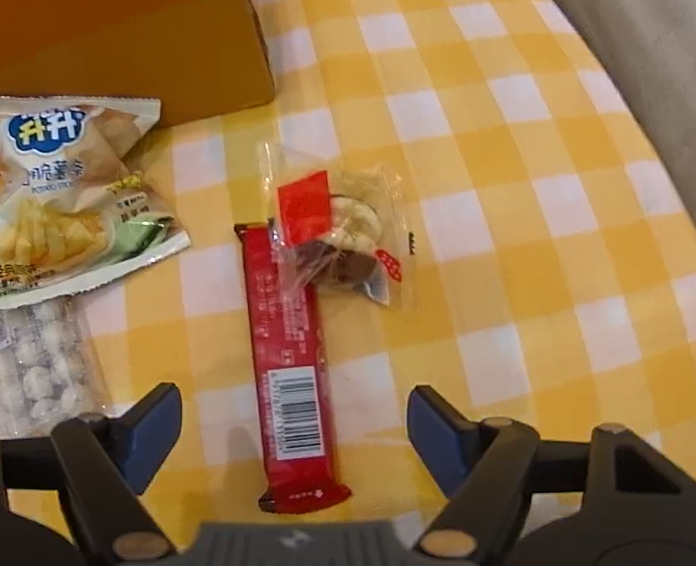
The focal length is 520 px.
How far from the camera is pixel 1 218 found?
191 mm

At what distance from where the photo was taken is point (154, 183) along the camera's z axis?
240 millimetres

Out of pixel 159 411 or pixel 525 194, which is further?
pixel 525 194

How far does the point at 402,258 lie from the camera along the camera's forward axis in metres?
0.215

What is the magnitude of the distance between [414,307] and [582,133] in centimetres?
12.7

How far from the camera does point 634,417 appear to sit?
0.193 meters

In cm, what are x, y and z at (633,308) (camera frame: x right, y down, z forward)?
(12.7, 1.2, 20.8)

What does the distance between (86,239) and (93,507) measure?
0.173m

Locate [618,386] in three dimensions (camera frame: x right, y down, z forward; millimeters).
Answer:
(115, 44, 198)

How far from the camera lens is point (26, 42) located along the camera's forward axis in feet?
0.570

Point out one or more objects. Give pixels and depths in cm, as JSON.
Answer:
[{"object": "chip bag", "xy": [69, 205], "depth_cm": 19.6}, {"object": "open orange box", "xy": [38, 73], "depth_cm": 19.1}, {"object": "grey sofa", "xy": [674, 31], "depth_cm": 32.2}, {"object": "red bar", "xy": [294, 359], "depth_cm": 19.5}]

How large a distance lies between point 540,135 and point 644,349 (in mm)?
112

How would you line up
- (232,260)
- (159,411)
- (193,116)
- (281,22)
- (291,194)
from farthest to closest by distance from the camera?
1. (281,22)
2. (193,116)
3. (232,260)
4. (291,194)
5. (159,411)

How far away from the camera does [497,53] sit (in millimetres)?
257

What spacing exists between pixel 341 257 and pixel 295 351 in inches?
1.54

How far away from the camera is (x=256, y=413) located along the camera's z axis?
20.3 cm

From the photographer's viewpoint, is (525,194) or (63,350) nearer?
(63,350)

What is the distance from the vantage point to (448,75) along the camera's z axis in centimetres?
25.3
